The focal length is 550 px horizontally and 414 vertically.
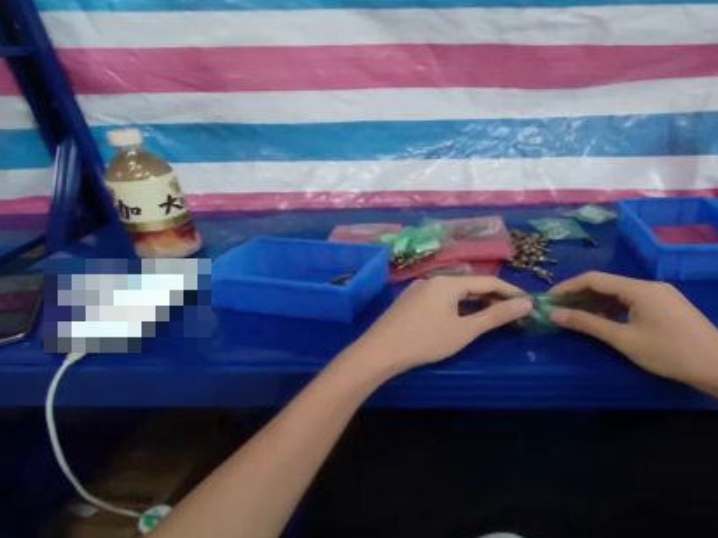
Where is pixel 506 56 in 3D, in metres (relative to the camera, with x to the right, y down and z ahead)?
(0.186, -0.355, 0.646)

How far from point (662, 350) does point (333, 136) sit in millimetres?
574

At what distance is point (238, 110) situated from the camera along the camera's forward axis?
2.396 feet

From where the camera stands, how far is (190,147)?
775mm

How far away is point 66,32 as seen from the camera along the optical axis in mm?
672

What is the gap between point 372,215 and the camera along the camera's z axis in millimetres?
773

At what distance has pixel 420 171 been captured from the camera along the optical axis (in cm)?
74.2

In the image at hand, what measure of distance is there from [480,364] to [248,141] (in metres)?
0.538

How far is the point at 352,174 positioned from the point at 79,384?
19.83 inches

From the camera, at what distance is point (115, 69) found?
27.33 inches

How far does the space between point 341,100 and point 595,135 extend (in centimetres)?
34.6

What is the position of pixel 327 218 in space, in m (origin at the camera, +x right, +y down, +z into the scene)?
(-0.044, -0.100, 0.817)

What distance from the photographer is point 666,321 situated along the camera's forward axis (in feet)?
1.131

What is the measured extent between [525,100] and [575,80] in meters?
0.071

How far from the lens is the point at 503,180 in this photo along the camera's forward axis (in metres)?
0.722

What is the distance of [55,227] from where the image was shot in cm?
74.8

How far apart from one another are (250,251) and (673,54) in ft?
1.887

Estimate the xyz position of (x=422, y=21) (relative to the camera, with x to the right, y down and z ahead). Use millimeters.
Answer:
(76, -396, 625)
